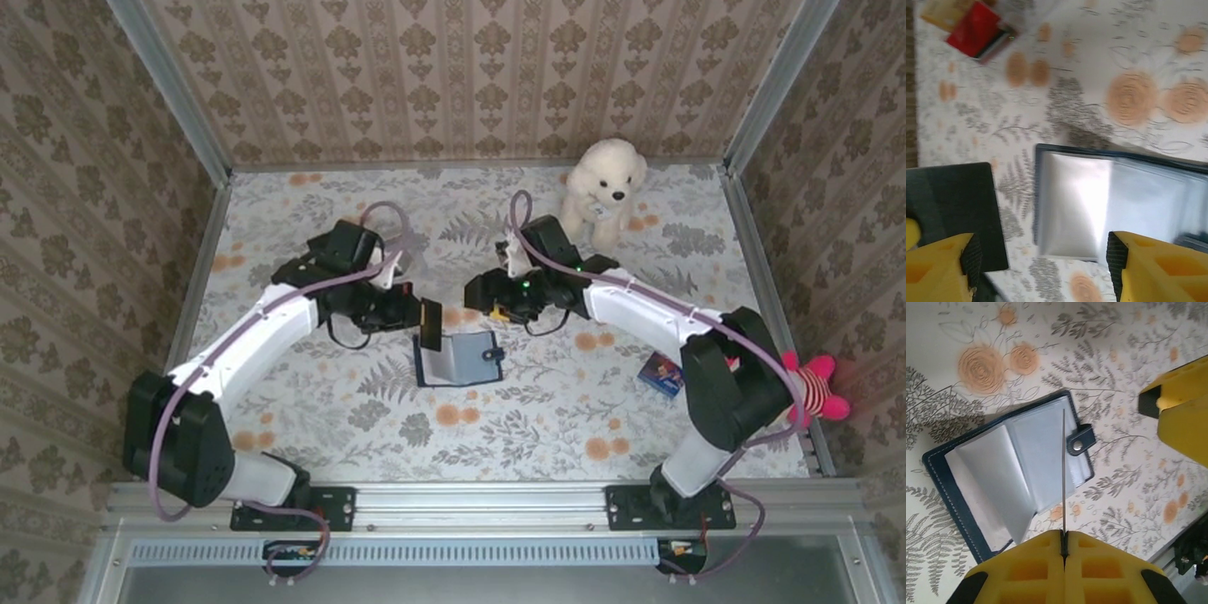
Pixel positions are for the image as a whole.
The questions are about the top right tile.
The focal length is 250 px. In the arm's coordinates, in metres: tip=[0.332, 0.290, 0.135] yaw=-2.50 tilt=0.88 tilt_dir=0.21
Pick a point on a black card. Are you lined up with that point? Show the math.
Black card: pixel (953, 213)
Going straight down, the gripper lands at: (1165, 186)
Offset right in the image ~ -0.069 m
Offset up in the image ~ -0.006 m
Image right, in the arm's axes = (cos(yaw), sin(yaw)) = (cos(-2.50), sin(-2.50)) = (-0.801, -0.598)
Image up, in the arm's axes = (-sin(yaw), cos(yaw)) = (0.598, -0.801)
Move = offset right * image right + offset up * image up = -0.069 * (-0.801, -0.598) + (-0.006) * (0.598, -0.801) = (0.052, 0.046) m
Goal = tip + move = (0.332, 0.290) + (0.052, 0.046) = (0.384, 0.336) m
Distance to move = sqrt(0.052**2 + 0.046**2) = 0.069 m
Lined up (within 0.02 m)? 0.069 >= 0.02, so no
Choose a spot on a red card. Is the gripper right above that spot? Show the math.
Red card: pixel (977, 30)
Going straight down, the gripper lands at: (1165, 186)
Offset right in the image ~ -0.198 m
Offset up in the image ~ 0.151 m
Image right, in the arm's axes = (cos(yaw), sin(yaw)) = (cos(-2.50), sin(-2.50)) = (-0.801, -0.598)
Image up, in the arm's axes = (-sin(yaw), cos(yaw)) = (0.598, -0.801)
Move = offset right * image right + offset up * image up = -0.198 * (-0.801, -0.598) + 0.151 * (0.598, -0.801) = (0.249, -0.003) m
Goal = tip + move = (0.332, 0.290) + (0.249, -0.003) = (0.581, 0.287) m
Distance to move = sqrt(0.249**2 + (-0.003)**2) = 0.249 m
Lined up (within 0.02 m)? 0.249 >= 0.02, so no
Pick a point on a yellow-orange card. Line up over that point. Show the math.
Yellow-orange card: pixel (940, 11)
Going straight down, the gripper lands at: (1165, 186)
Offset right in the image ~ -0.225 m
Offset up in the image ~ 0.172 m
Image right, in the arm's axes = (cos(yaw), sin(yaw)) = (cos(-2.50), sin(-2.50)) = (-0.801, -0.598)
Image up, in the arm's axes = (-sin(yaw), cos(yaw)) = (0.598, -0.801)
Move = offset right * image right + offset up * image up = -0.225 * (-0.801, -0.598) + 0.172 * (0.598, -0.801) = (0.283, -0.003) m
Goal = tip + move = (0.332, 0.290) + (0.283, -0.003) = (0.615, 0.287) m
Distance to move = sqrt(0.283**2 + (-0.003)**2) = 0.283 m
Lined up before the move (within 0.02 m)? 0.283 >= 0.02, so no
